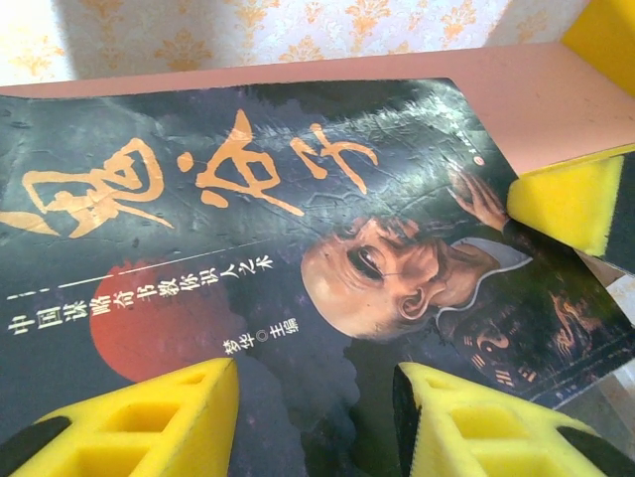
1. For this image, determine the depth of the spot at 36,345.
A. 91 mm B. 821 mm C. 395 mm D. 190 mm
A. 91 mm
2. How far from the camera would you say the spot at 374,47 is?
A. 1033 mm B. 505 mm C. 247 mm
B. 505 mm
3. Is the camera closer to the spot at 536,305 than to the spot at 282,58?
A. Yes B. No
A. Yes
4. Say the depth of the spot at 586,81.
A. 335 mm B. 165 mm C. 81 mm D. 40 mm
A. 335 mm
